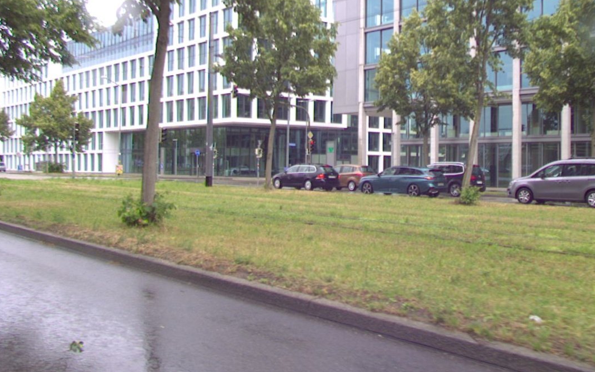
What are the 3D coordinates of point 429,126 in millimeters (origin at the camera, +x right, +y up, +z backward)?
(8053, 3538, -33170)

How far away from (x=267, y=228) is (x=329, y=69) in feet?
46.8

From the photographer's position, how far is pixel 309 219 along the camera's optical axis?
12.5 m

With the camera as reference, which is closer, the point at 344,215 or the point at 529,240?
the point at 529,240

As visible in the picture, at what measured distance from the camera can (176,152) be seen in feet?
250

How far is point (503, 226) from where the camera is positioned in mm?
11116

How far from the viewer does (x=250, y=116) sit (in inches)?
2712

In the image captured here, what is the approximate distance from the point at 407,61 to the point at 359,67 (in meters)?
17.2

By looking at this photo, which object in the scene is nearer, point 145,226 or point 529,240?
point 529,240

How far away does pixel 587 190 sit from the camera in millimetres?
19557

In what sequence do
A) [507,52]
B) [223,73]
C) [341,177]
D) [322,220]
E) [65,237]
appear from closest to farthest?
[65,237], [322,220], [507,52], [223,73], [341,177]

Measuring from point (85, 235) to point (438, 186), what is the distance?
17986 millimetres

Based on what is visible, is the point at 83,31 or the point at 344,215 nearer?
the point at 344,215

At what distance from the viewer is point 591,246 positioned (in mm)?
8214

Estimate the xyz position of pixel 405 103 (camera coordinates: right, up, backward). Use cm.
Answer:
(666, 490, -3360)

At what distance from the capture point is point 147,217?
1036 centimetres

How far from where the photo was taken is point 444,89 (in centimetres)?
3058

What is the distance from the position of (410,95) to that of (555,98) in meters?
9.87

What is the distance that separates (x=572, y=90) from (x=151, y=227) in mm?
25436

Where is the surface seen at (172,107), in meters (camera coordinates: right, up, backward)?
(-16.60, 10.32, -76.88)

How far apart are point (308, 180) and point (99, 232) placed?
21632 millimetres

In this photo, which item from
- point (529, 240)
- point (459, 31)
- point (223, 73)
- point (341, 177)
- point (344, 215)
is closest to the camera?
point (529, 240)

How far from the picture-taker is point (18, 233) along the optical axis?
1106 cm
